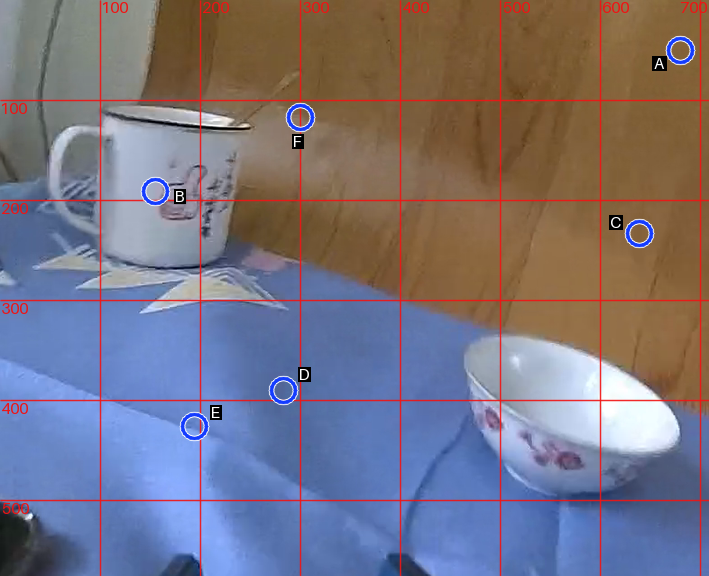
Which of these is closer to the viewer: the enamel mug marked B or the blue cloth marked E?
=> The blue cloth.
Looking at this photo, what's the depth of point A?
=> Approximately 38.2 cm.
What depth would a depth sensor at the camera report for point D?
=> Approximately 26.4 cm.
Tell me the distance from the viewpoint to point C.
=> Approximately 41.9 cm.
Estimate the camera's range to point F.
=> Approximately 46.8 cm.
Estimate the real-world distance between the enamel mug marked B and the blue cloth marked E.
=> Approximately 16.8 cm.
